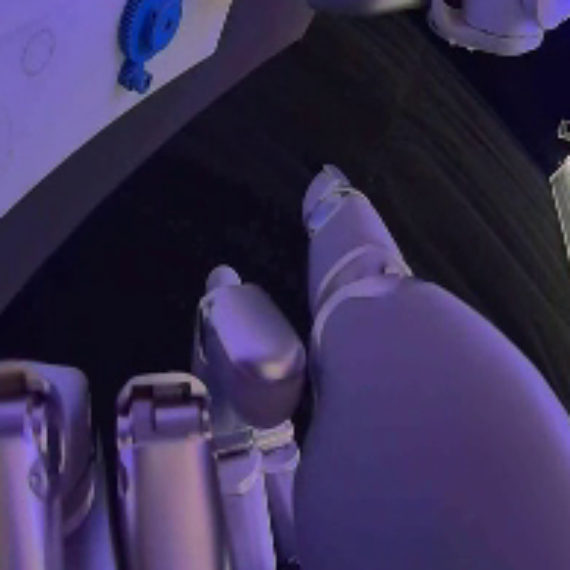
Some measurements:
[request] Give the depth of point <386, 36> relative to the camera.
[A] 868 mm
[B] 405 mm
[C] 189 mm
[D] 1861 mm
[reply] [D]
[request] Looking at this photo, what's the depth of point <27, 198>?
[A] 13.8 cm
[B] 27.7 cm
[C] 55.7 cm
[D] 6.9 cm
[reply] [B]
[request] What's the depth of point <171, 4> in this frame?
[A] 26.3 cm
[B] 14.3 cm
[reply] [A]
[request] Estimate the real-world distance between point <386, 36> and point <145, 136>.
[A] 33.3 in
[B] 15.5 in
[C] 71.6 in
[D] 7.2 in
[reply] [C]
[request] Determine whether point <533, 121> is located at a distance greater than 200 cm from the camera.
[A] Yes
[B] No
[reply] [A]
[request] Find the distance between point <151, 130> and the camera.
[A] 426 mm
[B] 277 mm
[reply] [A]
